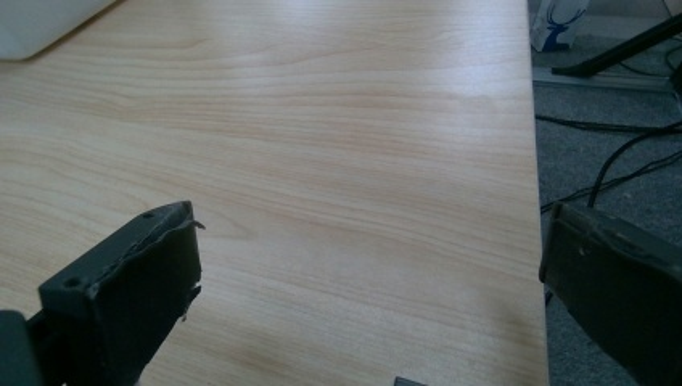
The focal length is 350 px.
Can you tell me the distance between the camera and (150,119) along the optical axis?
182mm

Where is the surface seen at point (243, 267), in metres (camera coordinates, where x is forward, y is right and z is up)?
(0.123, -0.034, -0.026)

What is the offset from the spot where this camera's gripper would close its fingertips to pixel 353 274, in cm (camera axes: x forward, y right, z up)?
(0.5, -0.4, -1.9)

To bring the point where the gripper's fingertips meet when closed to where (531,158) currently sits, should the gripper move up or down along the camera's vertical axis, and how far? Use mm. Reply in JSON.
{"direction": "up", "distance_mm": 23}

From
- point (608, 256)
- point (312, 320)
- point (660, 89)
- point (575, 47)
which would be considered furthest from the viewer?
point (575, 47)

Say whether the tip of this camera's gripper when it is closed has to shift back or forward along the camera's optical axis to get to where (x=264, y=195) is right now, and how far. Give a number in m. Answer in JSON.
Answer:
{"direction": "forward", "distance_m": 0.030}

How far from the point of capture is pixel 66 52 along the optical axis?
240 mm

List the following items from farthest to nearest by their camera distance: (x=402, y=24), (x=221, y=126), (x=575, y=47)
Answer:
(x=575, y=47)
(x=402, y=24)
(x=221, y=126)

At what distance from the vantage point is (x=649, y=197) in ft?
3.066

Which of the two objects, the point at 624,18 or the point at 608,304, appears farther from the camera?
the point at 624,18

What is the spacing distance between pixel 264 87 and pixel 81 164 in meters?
0.097

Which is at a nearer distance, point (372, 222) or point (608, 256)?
point (608, 256)

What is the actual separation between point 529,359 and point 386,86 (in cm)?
13.5

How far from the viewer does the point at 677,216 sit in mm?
887

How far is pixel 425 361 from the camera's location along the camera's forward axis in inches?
3.89

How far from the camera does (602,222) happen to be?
0.240 feet

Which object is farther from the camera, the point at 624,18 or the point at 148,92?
the point at 624,18

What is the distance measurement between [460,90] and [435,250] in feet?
0.300

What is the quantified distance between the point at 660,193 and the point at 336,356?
120.5 cm

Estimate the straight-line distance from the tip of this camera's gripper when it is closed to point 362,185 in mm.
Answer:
30

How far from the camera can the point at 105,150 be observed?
0.170m

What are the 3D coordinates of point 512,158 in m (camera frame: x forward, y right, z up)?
(0.144, 0.071, 0.015)

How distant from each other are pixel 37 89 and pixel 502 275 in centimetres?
27.4

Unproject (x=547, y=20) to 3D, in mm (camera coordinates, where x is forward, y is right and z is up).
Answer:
(1338, 805, 672)

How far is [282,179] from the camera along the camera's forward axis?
0.481 feet

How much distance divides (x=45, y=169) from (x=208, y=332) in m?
0.127

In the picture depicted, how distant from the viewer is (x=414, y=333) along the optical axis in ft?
0.340
